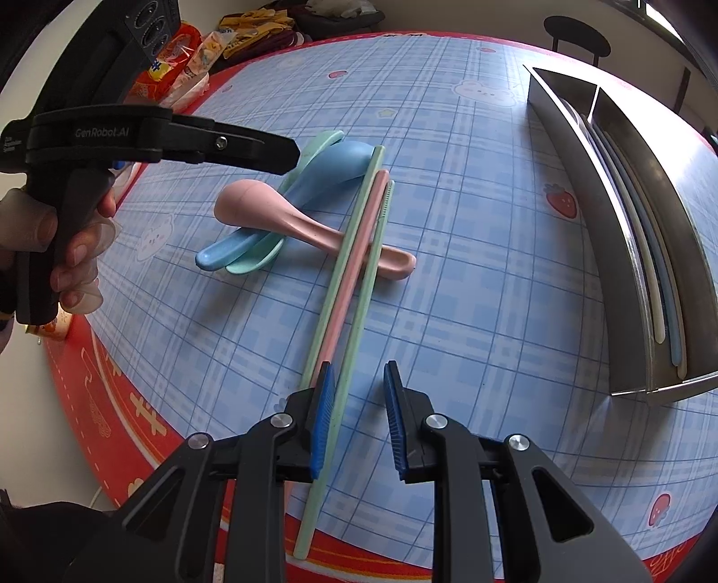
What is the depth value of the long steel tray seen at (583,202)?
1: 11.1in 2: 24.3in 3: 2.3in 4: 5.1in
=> 4
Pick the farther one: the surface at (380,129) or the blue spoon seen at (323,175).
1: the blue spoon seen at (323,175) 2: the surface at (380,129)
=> 2
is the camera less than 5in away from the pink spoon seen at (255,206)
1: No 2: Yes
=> 1
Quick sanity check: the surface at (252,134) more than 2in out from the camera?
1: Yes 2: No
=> 1
